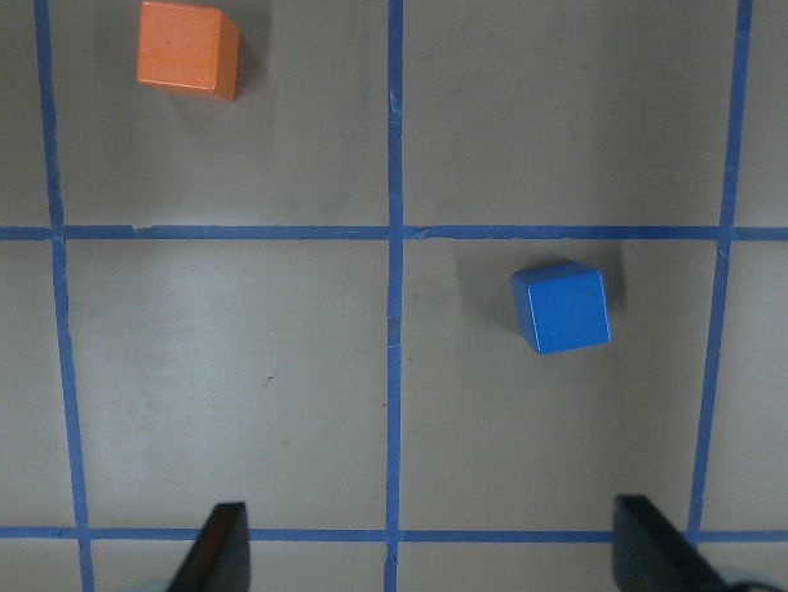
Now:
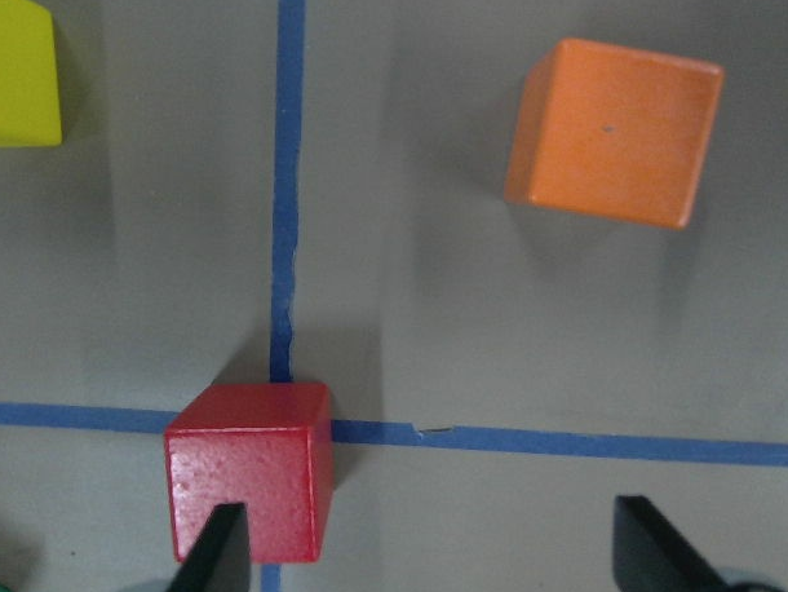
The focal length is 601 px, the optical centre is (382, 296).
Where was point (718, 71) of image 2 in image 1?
[220, 12]
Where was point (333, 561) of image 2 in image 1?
[97, 311]
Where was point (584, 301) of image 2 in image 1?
[217, 148]
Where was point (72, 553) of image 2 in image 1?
out of view
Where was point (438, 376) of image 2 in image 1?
[142, 196]
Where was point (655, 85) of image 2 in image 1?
[187, 20]
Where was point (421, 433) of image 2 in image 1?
[137, 230]
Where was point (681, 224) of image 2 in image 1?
[213, 88]
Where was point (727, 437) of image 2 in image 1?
[308, 223]
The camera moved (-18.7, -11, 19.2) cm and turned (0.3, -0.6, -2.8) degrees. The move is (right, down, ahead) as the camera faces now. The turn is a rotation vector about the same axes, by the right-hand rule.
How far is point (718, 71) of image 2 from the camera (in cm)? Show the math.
Same point in image 1: (220, 12)
Lens distortion: small
Corrected for the turn = (220, 12) rotated by (-0.3, 0.6, 2.8) degrees = (241, 9)
Disparity in x = 241 - 718 = -477 px
Pixels from centre = 241 - 382 = -141 px
Depth = (focal length * move right - pixels from centre * move ahead) / disparity = (601 * (-18.7) - (-141) * 19.2) / (-477) = (-11238.7 - (-2707.2)) / (-477) = -8531.5 / (-477) = 17.9 cm
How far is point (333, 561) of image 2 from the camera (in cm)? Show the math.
Same point in image 1: (97, 311)
Lens distortion: small
Corrected for the turn = (97, 311) rotated by (-0.3, 0.6, 2.8) degrees = (104, 300)
Disparity in y = 300 - 561 = -261 px
Pixels from centre = 300 - 296 = 4 px
Depth = (focal length * move down - pixels from centre * move ahead) / disparity = (601 * (-11) - 4 * 19.2) / (-261) = (-6611 - 76.8) / (-261) = -6687.8 / (-261) = 25.6 cm
